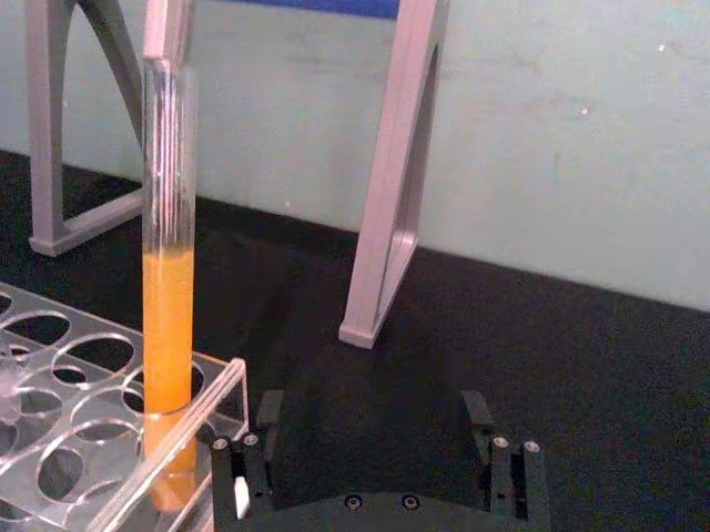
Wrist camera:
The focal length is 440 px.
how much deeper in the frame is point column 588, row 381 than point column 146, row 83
Around 16.4 centimetres, I think.
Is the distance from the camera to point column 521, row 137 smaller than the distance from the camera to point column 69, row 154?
Yes
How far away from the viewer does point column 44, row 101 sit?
I'd say 33.4 centimetres.
